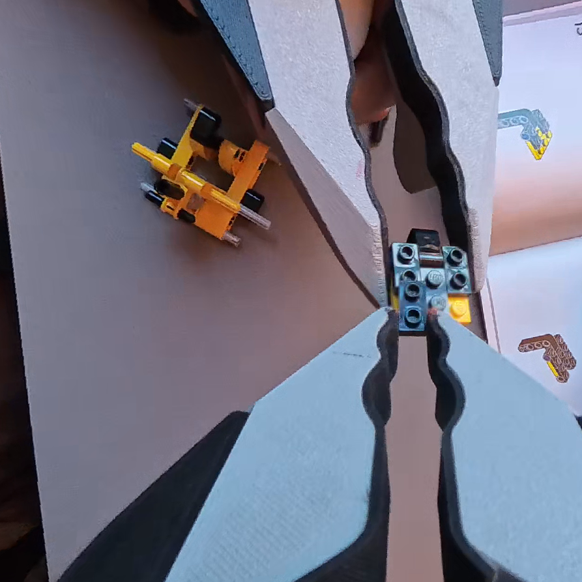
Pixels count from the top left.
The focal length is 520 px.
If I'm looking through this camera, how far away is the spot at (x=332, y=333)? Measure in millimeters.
296mm

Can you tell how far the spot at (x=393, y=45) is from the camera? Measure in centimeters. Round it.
17cm

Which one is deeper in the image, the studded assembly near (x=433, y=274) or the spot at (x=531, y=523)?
the studded assembly near (x=433, y=274)

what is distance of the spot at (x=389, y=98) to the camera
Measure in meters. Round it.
0.22m

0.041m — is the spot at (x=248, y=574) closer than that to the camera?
no

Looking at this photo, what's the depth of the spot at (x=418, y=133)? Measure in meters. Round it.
0.19m

